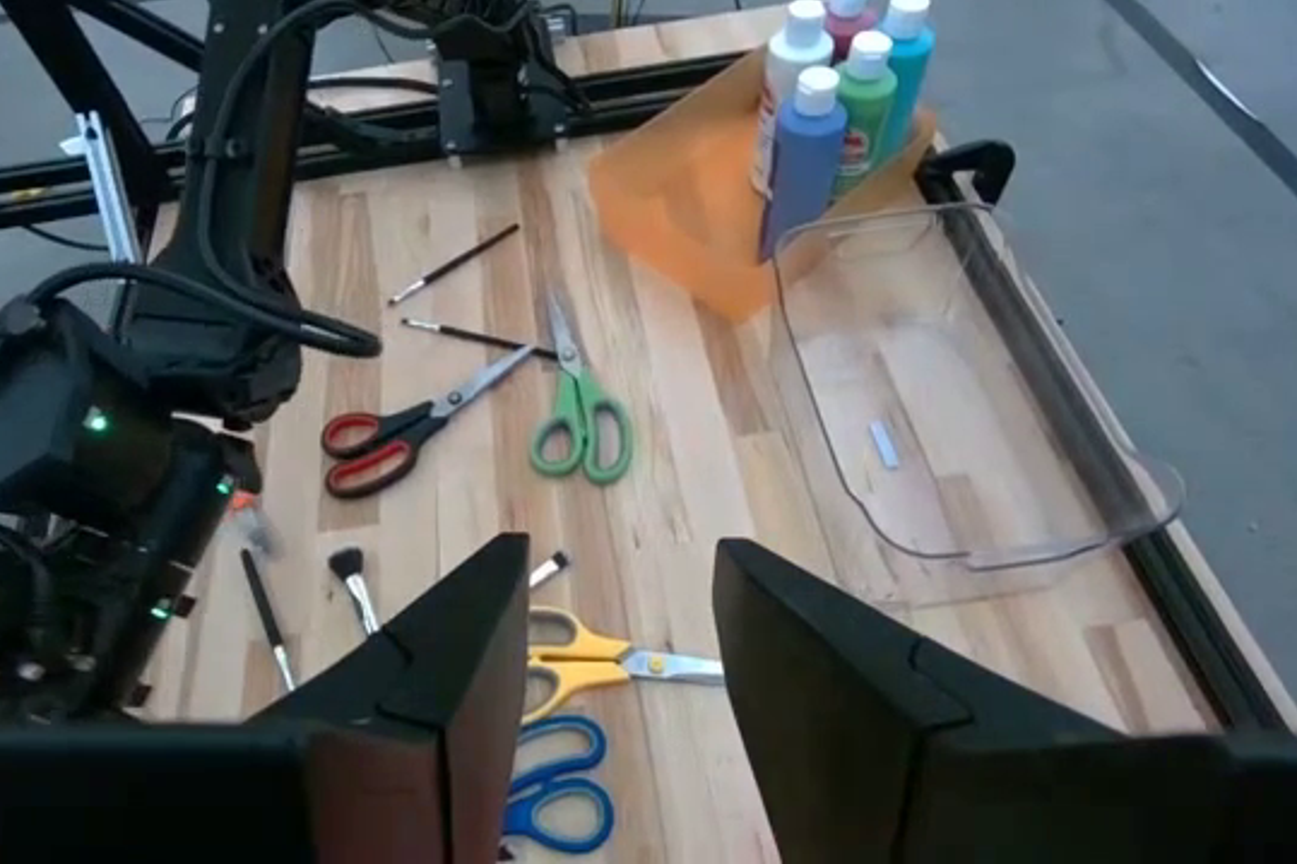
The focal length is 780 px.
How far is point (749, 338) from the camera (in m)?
0.63
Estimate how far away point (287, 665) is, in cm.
51.4
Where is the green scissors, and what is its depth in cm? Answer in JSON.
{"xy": [585, 403], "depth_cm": 60.3}
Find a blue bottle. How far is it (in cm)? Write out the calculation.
Location: (809, 126)
Edges: (797, 224), (819, 67)
Span in the image = sqrt((819 - 797)**2 + (224 - 67)**2) = 159 px
Real span ~ 11.4 cm
Depth = focal length * real span / span in the image = 780 * 11.4 / 159 = 55.9 cm
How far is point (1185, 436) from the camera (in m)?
1.49
